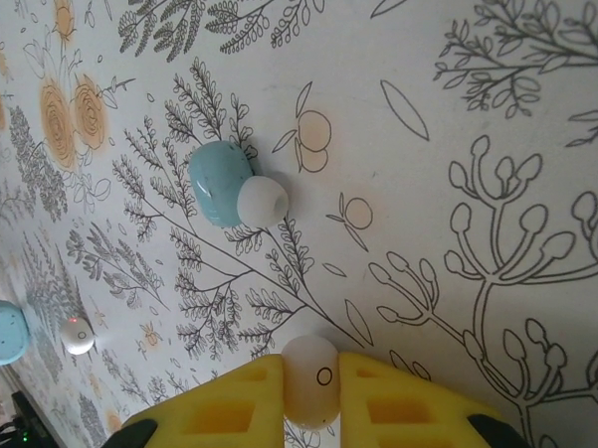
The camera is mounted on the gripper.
**Question:** How far off is the spot at (x=448, y=420) from the earbud located at (x=311, y=387)?
**Answer:** around 0.034 meters

**Question:** how far apart the spot at (x=392, y=349) and the spot at (x=233, y=391)
**Answer:** around 0.035 meters

**Question:** Which is closest to the camera between the spot at (x=394, y=333) and the spot at (x=535, y=245)?
**Answer:** the spot at (x=535, y=245)

**Question:** I want to know how far the earbud located at (x=311, y=387) is from the camera.
**Answer:** around 0.086 meters

**Question:** Which of the spot at (x=176, y=24) and the spot at (x=123, y=287) is at the greater distance from the camera?
**Answer:** the spot at (x=123, y=287)

**Question:** Distance of the spot at (x=535, y=245) relative to the spot at (x=123, y=287)?
**Answer:** around 0.171 meters

**Question:** What's the camera depth reading for the spot at (x=448, y=420)?
**Answer:** around 0.061 meters

**Question:** What's the camera's distance to the spot at (x=392, y=349)?
**Answer:** around 0.084 meters

